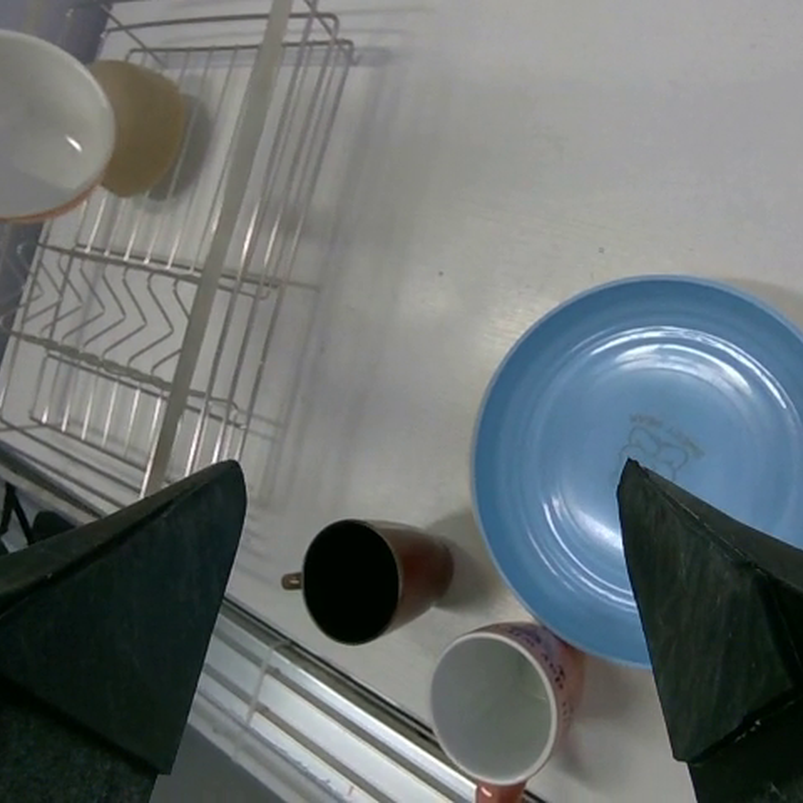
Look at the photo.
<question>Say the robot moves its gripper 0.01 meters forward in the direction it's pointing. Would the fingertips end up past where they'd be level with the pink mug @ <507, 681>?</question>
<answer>no</answer>
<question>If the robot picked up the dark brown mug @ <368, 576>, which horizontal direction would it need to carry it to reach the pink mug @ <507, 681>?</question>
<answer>right</answer>
